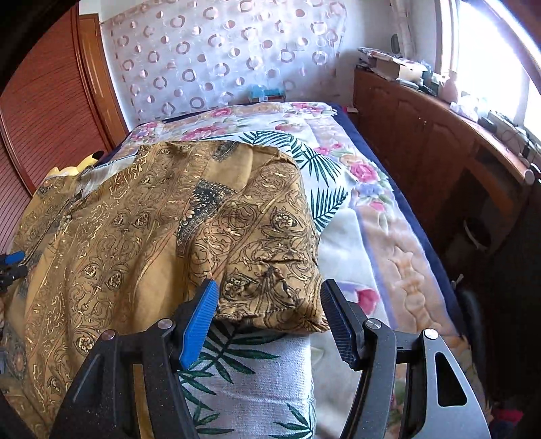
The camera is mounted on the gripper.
Operator: Out of the cluttered wooden cabinet at pixel (439, 142) and the palm-leaf towel at pixel (254, 371), which is closer in? Answer in JSON.
Robot: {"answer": "palm-leaf towel"}
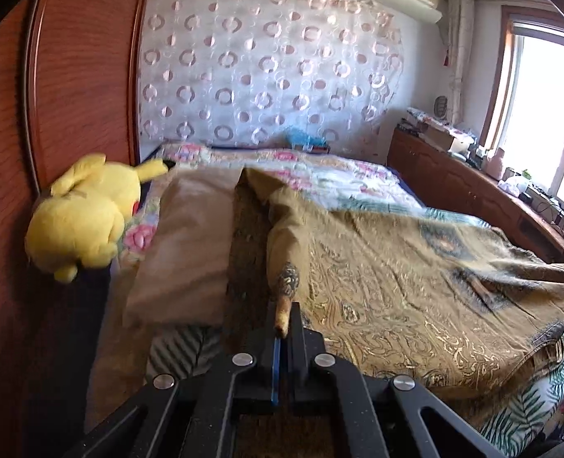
Operator: Out of the yellow plush at pixel (84, 214) and the bed at pixel (356, 181), which is closer in? Answer in JSON.
Robot: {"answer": "yellow plush"}
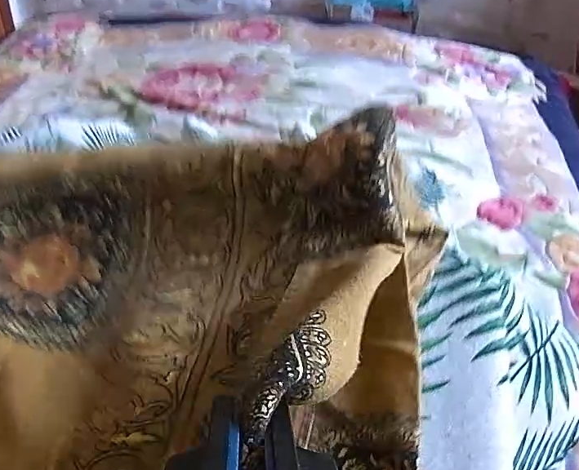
Operator: Out of the spot at (545, 272) and the spot at (145, 38), which is closer in? Answer in JSON.
Robot: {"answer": "spot at (545, 272)"}
